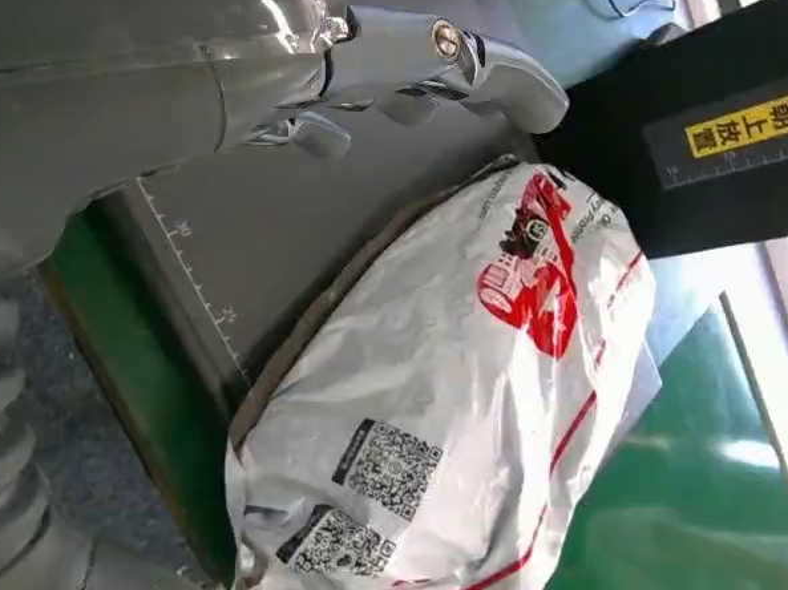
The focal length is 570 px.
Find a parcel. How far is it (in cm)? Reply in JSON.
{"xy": [451, 392], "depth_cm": 27.3}
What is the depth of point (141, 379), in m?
0.282
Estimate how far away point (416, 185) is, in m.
0.374
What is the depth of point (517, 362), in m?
0.295
